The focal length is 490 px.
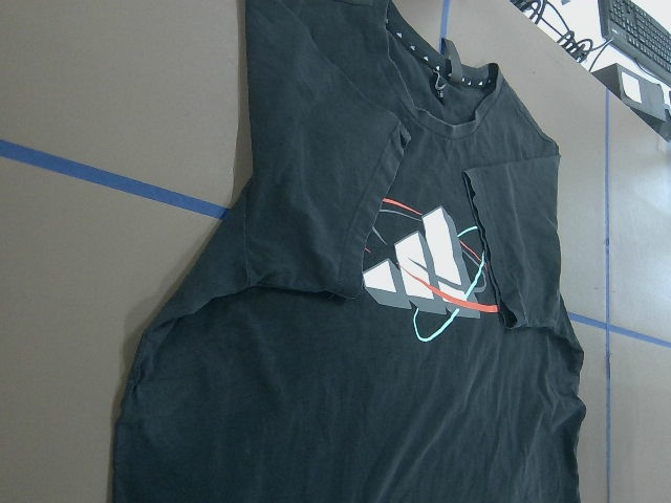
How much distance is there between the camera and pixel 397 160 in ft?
1.588

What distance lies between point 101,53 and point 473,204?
392 millimetres

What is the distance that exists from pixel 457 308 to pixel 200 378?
28.4 centimetres

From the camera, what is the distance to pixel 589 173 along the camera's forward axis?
2.430 ft

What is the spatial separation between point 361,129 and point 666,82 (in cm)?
119.2

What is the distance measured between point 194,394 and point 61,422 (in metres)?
0.081

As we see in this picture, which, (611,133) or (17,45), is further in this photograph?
(611,133)

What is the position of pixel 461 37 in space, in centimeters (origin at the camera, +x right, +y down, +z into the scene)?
(15.0, -25.9, 58.1)

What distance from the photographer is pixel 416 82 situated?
518 mm

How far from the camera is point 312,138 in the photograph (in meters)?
0.423

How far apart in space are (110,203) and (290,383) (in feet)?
0.607

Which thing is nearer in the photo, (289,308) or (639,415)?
(289,308)

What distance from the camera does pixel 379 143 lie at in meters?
0.470

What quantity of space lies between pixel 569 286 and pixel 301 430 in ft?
1.504

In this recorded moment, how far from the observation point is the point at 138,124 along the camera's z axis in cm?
33.7

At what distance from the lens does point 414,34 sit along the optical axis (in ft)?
1.716

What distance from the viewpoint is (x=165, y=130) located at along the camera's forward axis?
348mm

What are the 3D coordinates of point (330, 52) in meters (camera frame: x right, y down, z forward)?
(-0.005, -0.186, 0.450)

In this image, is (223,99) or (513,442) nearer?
(223,99)

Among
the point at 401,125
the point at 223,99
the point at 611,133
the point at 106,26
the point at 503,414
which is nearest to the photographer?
the point at 106,26

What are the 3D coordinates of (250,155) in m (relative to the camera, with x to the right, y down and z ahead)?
(-0.068, -0.079, 0.389)

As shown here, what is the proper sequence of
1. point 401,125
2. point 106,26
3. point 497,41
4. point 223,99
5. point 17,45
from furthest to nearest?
1. point 497,41
2. point 401,125
3. point 223,99
4. point 106,26
5. point 17,45

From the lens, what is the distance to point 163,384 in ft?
1.062
